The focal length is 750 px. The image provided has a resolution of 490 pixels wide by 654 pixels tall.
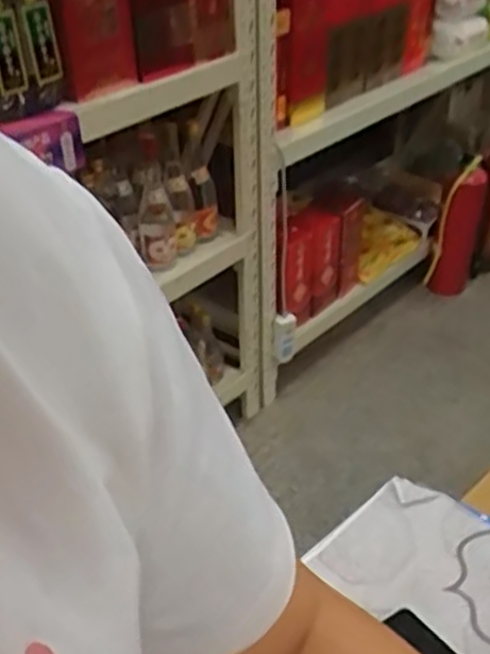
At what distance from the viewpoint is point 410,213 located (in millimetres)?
2560

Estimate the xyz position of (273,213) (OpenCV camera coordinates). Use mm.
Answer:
(64, -253, 1752)

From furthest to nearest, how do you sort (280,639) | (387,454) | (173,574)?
(387,454)
(280,639)
(173,574)

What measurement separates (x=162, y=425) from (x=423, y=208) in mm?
2395

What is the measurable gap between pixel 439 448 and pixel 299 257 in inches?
22.89

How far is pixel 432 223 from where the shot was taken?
97.84 inches

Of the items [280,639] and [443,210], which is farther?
[443,210]

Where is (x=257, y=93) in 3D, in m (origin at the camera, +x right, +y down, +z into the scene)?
(0.023, -0.442, 1.509)

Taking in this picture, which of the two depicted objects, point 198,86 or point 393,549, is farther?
point 198,86

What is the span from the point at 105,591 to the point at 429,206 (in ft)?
7.904

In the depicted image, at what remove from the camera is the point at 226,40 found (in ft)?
4.652

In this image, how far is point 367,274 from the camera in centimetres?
230.1

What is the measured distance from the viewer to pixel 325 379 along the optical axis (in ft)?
6.627

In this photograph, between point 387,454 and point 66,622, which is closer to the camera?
point 66,622

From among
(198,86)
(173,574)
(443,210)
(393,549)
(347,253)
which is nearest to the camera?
(173,574)

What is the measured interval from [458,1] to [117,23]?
1117 mm

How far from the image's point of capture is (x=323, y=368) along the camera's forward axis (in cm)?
206.6

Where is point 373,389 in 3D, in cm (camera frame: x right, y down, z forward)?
(34.0, 16.8, 199.6)

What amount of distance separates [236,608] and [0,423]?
148 millimetres

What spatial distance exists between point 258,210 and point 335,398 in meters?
0.534

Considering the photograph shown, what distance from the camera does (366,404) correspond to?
75.84 inches

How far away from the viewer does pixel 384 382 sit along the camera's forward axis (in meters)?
2.024

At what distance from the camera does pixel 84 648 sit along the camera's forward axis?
0.184 meters
